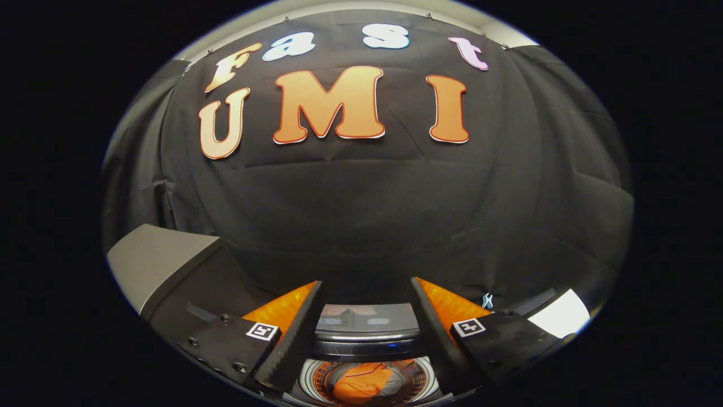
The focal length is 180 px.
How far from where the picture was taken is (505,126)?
0.54 m

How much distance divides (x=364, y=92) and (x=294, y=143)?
319 mm

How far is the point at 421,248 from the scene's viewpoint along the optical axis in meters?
0.74

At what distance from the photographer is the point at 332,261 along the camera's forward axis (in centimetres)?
75.6

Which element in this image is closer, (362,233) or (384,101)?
(384,101)

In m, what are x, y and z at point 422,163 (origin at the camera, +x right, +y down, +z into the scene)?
(0.199, -0.192, 0.612)

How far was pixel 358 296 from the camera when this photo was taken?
839 millimetres

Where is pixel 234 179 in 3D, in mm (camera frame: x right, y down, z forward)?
(-547, -150, 615)

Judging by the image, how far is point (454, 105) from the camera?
1.723ft

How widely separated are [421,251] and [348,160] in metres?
0.51

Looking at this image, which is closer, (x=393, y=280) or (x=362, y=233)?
(x=362, y=233)

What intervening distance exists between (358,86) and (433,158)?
1.306 ft

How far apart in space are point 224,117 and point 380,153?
69.1 cm

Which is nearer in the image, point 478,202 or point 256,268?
point 478,202

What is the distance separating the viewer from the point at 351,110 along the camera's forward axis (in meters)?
0.53

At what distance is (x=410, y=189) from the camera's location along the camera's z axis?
646mm

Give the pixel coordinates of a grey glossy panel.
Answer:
(366, 319)

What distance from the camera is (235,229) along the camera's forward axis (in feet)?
2.32
